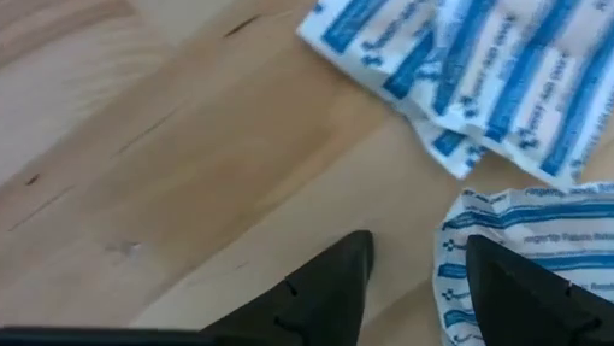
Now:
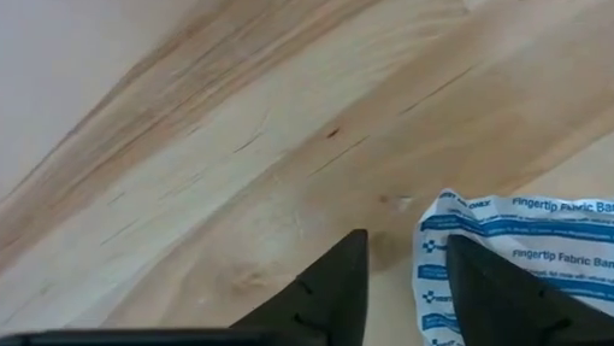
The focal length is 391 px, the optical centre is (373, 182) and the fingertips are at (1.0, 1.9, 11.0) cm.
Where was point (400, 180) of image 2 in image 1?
[125, 226]
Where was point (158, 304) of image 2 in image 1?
out of view
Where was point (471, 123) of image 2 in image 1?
[194, 162]
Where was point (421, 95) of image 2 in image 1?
[134, 135]
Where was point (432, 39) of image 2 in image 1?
[136, 76]
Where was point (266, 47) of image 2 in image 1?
out of view
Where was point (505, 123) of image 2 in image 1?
[231, 159]
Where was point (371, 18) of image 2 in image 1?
[59, 53]
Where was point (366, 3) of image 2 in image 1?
[49, 35]
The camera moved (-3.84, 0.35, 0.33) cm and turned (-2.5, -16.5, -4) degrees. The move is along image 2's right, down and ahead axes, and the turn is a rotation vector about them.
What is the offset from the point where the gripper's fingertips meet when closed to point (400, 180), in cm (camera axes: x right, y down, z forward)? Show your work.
Match in image 1: (125, 226)
Lens distortion: small
Without the rotation = (125, 226) rotated by (2.5, 16.5, 4) degrees = (261, 193)
Disparity in x = 261 - 400 = -139 px
Pixels from centre = 261 - 373 = -112 px
Depth = (focal length × move right - pixels from centre × move ahead) / disparity = (391 × (-3.84) - (-112) × 0.33) / (-139) = (-1501.44 - (-36.96)) / (-139) = -1464.48 / (-139) = 10.5 cm
Right of the camera = (x - centre x) × depth / focal length = (400 - 373) × 10.5 / 391 = 0.7 cm
Down from the camera = (y - centre y) × depth / focal length = (180 - 182) × 10.5 / 391 = -0.1 cm
From the fingertips = (right, down, depth) - fingertips = (0.7, -0.1, 10.5) - (1.0, 1.9, 11.0) = (-0.3, -2.0, -0.5) cm
Would the fingertips close on that exact spot? no
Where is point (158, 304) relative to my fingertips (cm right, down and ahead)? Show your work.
Match in image 1: out of view, so can't triangulate
Estimated depth ≈ 13.0 cm
Right of the camera = (x - centre x) × depth / focal length = (158 - 373) × 13.0 / 391 = -7.1 cm
Down from the camera = (y - centre y) × depth / focal length = (304 - 182) × 13.0 / 391 = 4.1 cm
From the fingertips = (right, down, depth) - fingertips = (-7.1, 4.1, 13.0) - (1.0, 1.9, 11.0) = (-8.1, 2.2, 2.0) cm
Would the fingertips close on that exact spot? no
